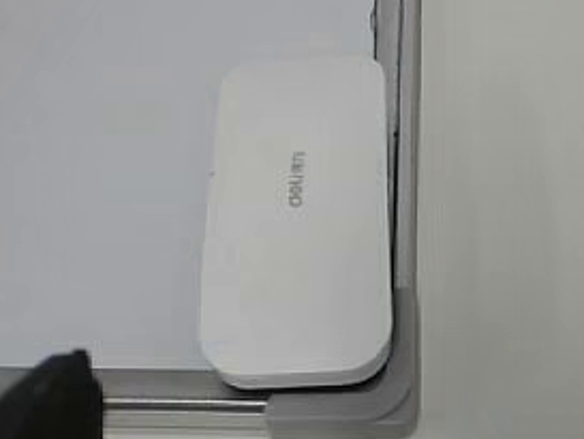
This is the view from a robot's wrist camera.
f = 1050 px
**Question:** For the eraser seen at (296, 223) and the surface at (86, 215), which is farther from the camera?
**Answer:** the surface at (86, 215)

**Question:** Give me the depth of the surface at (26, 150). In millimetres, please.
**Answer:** approx. 423 mm

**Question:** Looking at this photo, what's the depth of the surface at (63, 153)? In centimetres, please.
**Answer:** approx. 42.0 cm

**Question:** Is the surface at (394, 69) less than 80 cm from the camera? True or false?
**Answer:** true

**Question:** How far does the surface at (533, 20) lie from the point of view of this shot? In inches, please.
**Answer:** approx. 17.3 in

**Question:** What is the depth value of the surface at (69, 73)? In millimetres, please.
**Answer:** approx. 443 mm

